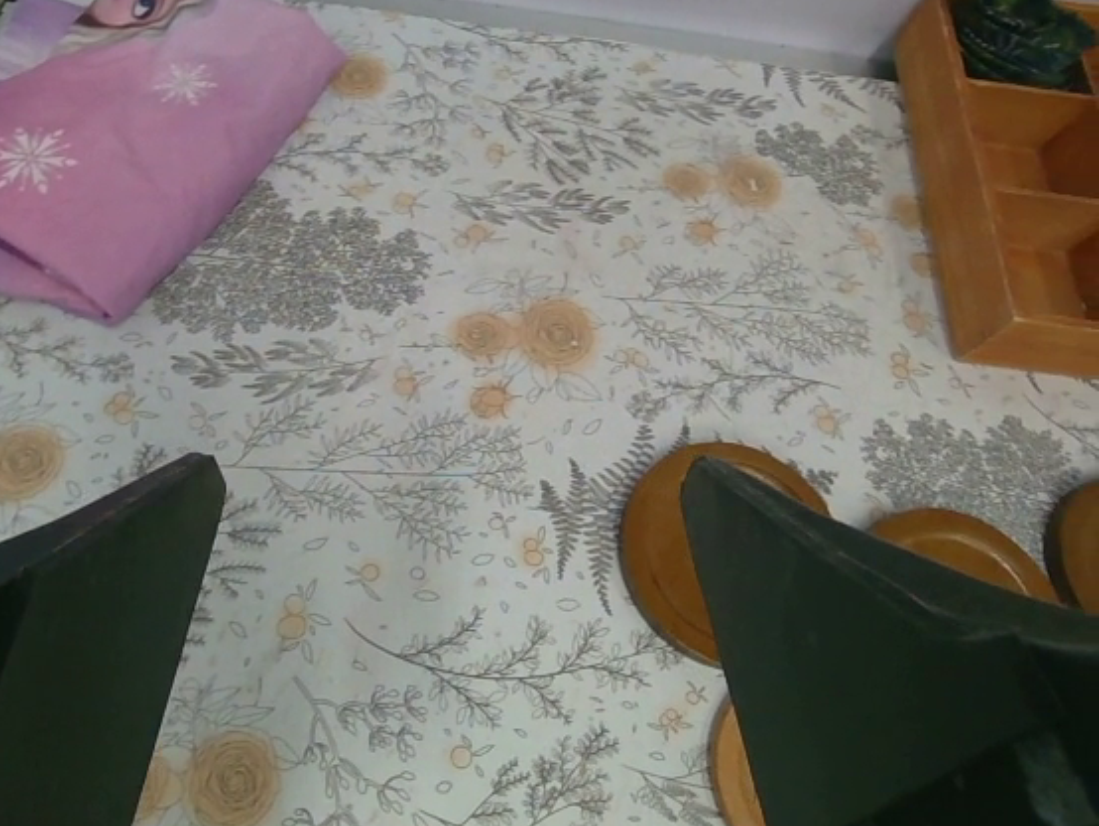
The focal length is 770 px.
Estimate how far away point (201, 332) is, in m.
0.408
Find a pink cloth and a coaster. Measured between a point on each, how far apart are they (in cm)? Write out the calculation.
Pink cloth: pixel (104, 159), depth: about 40.0 cm
Coaster: pixel (947, 537), depth: about 37.9 cm
Difference in the image plane: about 46.9 cm
Depth difference = 40.0 - 37.9 = 2.1 cm
Total distance = sqrt(difference in the image plane^2 + depth difference^2) = sqrt(46.9^2 + 2.1^2) = 46.9 cm
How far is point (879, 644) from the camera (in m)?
0.081
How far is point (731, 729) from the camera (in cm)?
33.9
